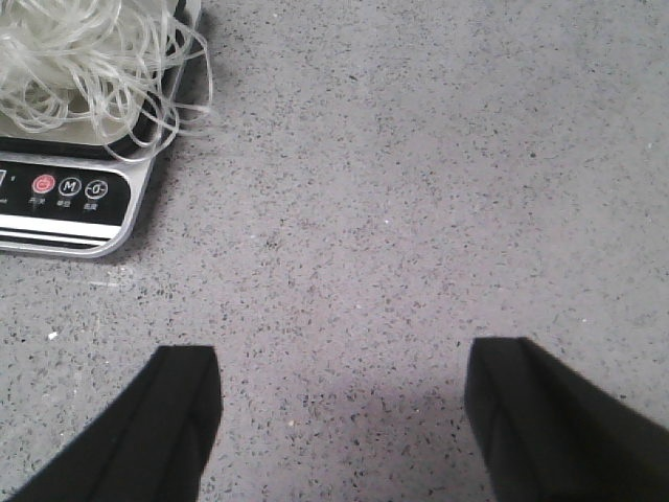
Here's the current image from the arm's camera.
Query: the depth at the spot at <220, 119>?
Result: 33.1 cm
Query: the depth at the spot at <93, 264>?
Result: 28.4 cm
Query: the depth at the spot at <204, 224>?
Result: 29.5 cm
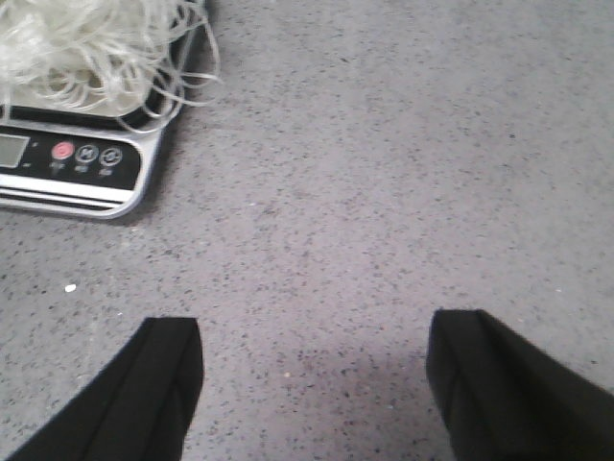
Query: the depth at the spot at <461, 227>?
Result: 28.7 cm
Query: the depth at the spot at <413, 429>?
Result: 23.6 cm
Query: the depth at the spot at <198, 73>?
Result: 33.8 cm
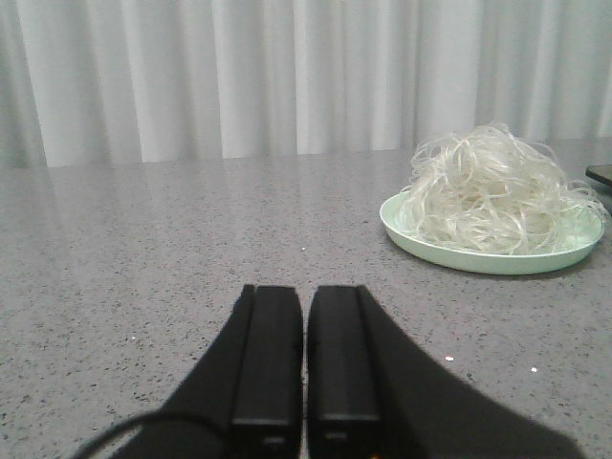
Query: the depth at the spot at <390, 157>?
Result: 74.9 cm
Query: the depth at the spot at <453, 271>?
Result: 36.5 cm
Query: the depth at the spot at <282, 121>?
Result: 79.7 cm
